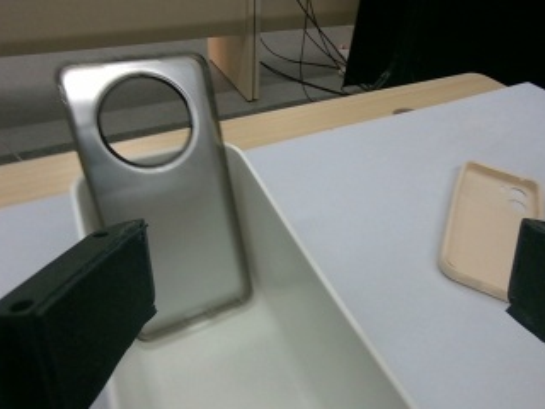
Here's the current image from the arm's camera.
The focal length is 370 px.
proximity winner point (26, 147) vs point (145, 201)	Point (145, 201)
3D distance between point (309, 259) and the grey phone case located at (167, 186)	103 mm
the grey phone case located at (167, 186) depth	229 mm
range to point (310, 133)	473 mm
